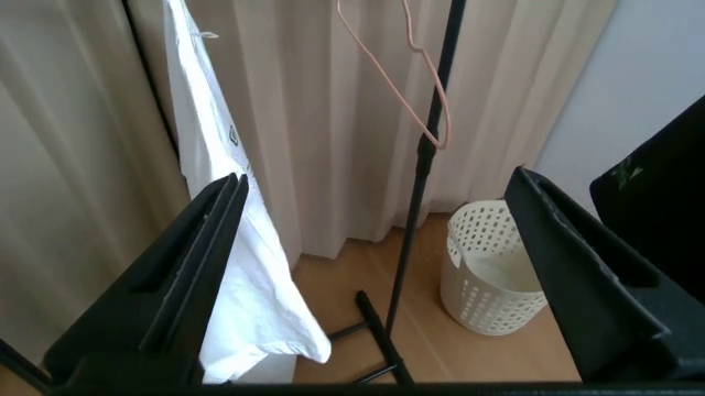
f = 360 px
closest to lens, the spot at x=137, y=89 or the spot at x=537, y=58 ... the spot at x=137, y=89
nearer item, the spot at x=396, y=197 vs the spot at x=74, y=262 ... the spot at x=74, y=262
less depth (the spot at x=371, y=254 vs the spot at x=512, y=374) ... the spot at x=512, y=374
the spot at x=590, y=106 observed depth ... 1333 mm
